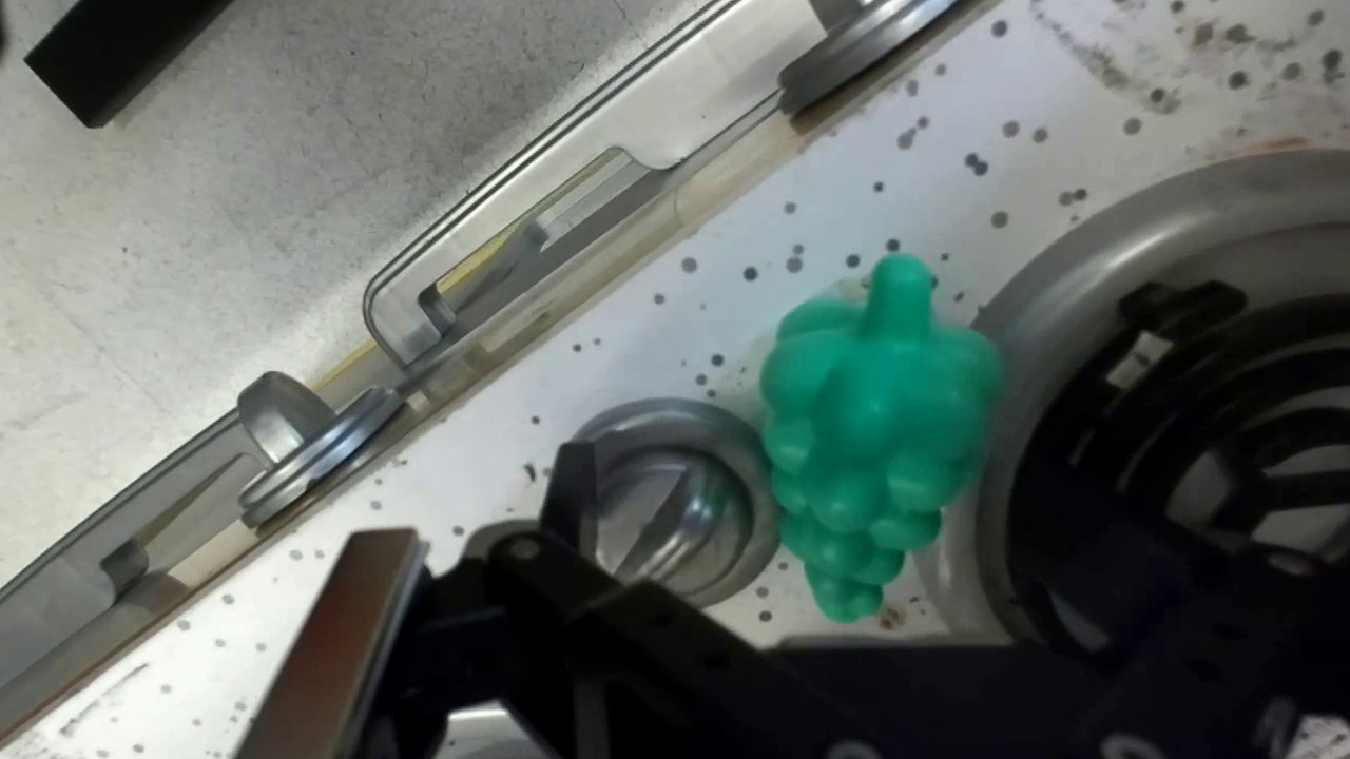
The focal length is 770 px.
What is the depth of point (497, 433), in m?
0.17
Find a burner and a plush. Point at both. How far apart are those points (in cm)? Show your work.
Burner: pixel (1255, 443), depth ≈ 14.2 cm
Plush: pixel (875, 422), depth ≈ 13.1 cm
Offset in the image plane ≈ 7.3 cm
Depth offset = 14.2 − 13.1 = 1.1 cm
Distance = √(offset in the image plane² + depth offset²) = √(7.3² + 1.1²) = 7.4 cm
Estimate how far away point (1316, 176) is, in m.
0.13
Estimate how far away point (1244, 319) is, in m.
0.14
